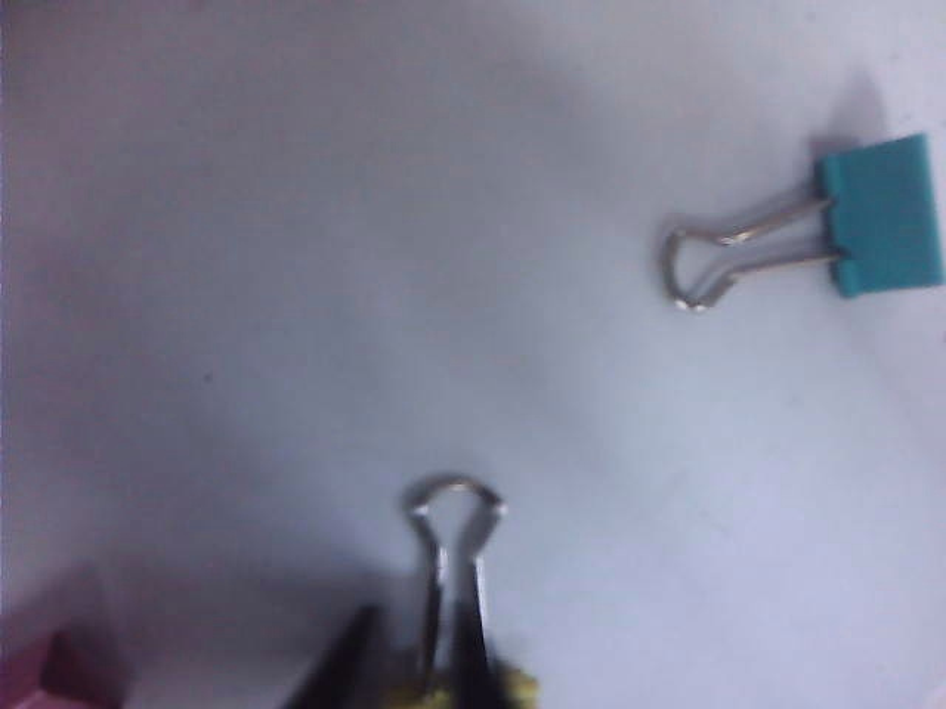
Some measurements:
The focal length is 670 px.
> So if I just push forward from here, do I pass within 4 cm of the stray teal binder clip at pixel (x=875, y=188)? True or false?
false
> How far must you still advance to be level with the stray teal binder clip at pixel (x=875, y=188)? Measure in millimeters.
49
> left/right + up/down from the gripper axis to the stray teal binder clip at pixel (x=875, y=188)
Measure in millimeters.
right: 74, then up: 49
